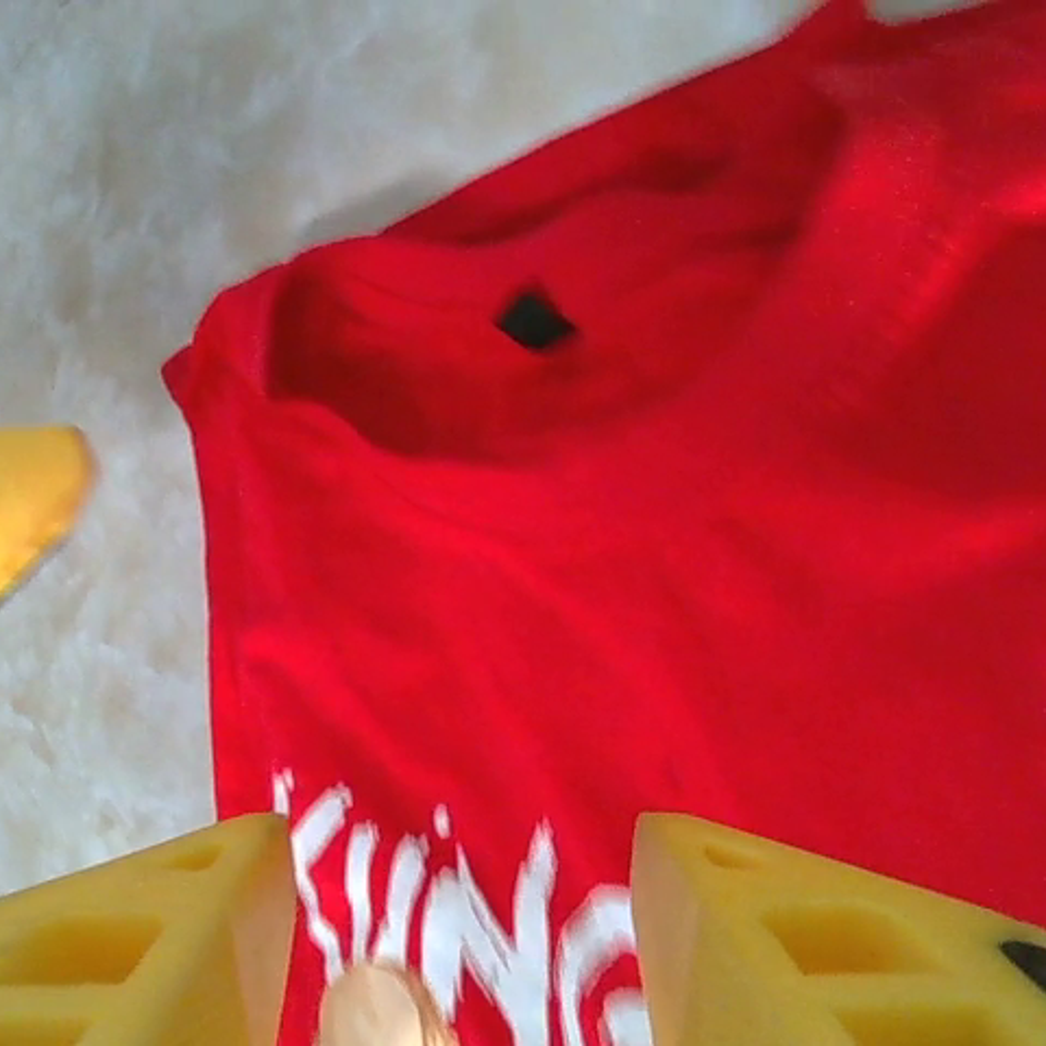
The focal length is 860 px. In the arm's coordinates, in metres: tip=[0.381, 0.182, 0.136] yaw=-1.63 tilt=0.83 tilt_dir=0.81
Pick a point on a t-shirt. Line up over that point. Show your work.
T-shirt: at (698, 469)
Going straight down, the gripper lands at: (791, 721)
Gap right in the image ≈ -0.016 m
Gap up in the image ≈ 0.052 m
Image right, in the arm's axes = (cos(yaw), sin(yaw)) = (cos(-1.63), sin(-1.63)) = (-0.059, -0.998)
Image up, in the arm's axes = (-sin(yaw), cos(yaw)) = (0.998, -0.059)
Move = gap right × image right + gap up × image up = -0.016 × (-0.059, -0.998) + 0.052 × (0.998, -0.059) = (0.053, 0.013) m
Target = tip + move = (0.381, 0.182) + (0.053, 0.013) = (0.434, 0.195) m
Length of the move = √(0.053² + 0.013²) = 0.055 m
Lined up to begin with (within 0.02 m)? 0.055 ≥ 0.02, so no
